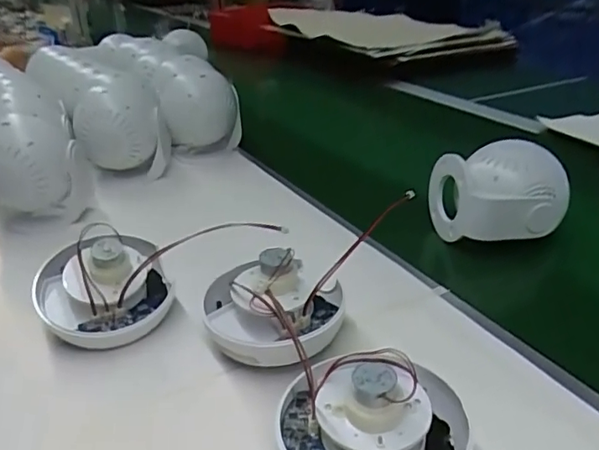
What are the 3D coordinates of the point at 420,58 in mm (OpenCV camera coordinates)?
(237, -326, 1071)

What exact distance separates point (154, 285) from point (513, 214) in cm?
32.8

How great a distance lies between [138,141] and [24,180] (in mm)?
153

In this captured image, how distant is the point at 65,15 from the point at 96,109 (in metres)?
1.044

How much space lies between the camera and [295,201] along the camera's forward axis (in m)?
0.611

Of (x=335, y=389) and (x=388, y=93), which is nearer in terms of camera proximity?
(x=335, y=389)

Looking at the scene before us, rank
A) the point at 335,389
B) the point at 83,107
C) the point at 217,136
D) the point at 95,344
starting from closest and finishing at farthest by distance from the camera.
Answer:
the point at 335,389 < the point at 95,344 < the point at 83,107 < the point at 217,136

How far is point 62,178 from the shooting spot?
639mm

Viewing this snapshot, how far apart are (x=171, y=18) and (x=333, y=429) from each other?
195.8cm

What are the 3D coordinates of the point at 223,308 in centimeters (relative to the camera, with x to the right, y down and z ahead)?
(-5.9, 6.5, 42.8)

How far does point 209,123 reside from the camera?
2.542 ft

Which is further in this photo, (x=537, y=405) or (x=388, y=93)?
(x=388, y=93)

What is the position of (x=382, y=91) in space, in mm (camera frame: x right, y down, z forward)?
(176, -285, 1165)

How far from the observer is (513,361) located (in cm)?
37.8

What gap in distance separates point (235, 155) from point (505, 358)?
52.2 centimetres

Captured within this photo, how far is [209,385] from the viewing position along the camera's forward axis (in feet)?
1.348

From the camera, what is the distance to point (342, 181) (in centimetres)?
134.9

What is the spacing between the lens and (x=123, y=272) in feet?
1.405

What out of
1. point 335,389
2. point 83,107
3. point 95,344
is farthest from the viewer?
point 83,107

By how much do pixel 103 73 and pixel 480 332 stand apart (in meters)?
0.597

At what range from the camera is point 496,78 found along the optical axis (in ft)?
4.102

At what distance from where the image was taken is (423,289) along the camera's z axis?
0.474 metres
